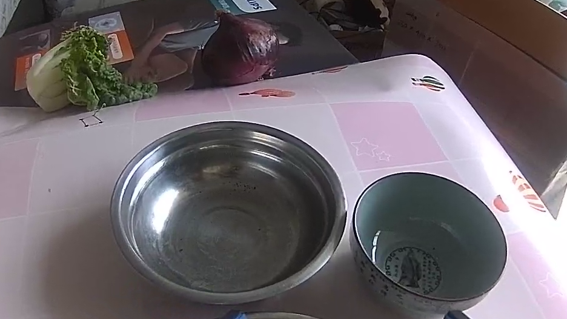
the red onion camera distance: 51 cm
the pink tablecloth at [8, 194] to the pale green ceramic bowl at [429, 242] straight line: 38 cm
the pale green ceramic bowl at [429, 242] distance to camera: 36 cm
